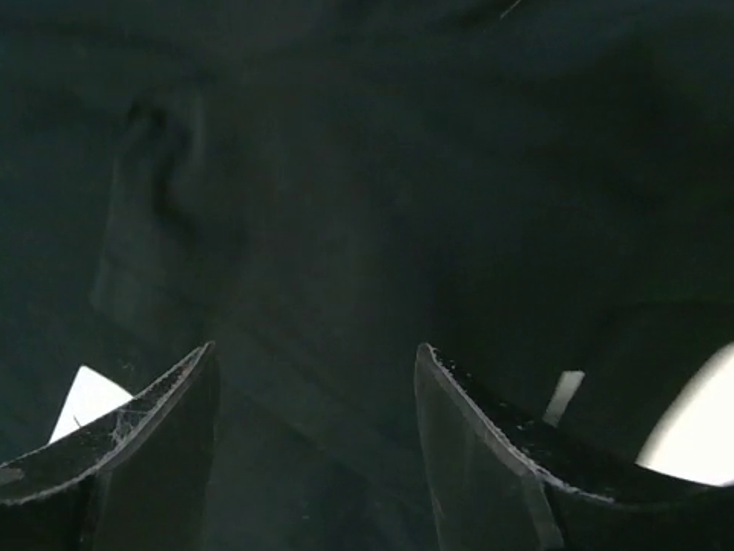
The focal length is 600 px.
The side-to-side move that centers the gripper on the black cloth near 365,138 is 1.7 cm right.
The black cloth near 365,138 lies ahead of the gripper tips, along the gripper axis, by 9.3 cm.
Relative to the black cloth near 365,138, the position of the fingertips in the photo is lower.
